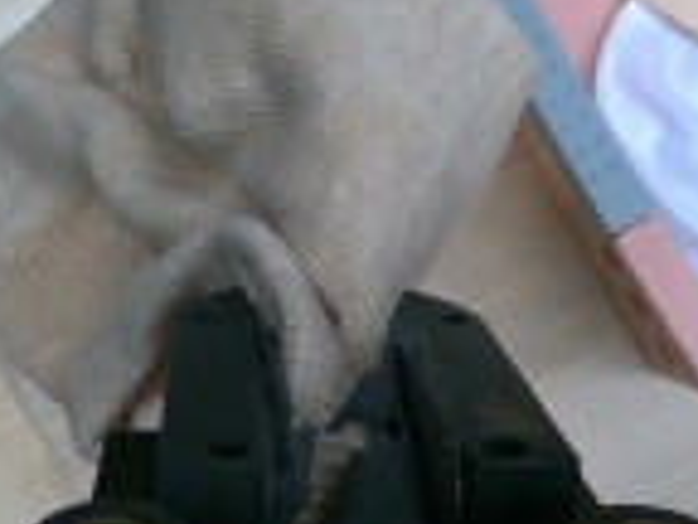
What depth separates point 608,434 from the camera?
1.027ft

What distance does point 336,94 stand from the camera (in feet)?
0.298

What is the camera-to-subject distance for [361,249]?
8.9 cm

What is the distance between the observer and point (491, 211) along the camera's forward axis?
0.309 meters

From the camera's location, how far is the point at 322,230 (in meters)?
0.089

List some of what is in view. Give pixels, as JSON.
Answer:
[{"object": "sock", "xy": [244, 157]}]

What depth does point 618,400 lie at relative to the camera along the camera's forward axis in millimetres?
313
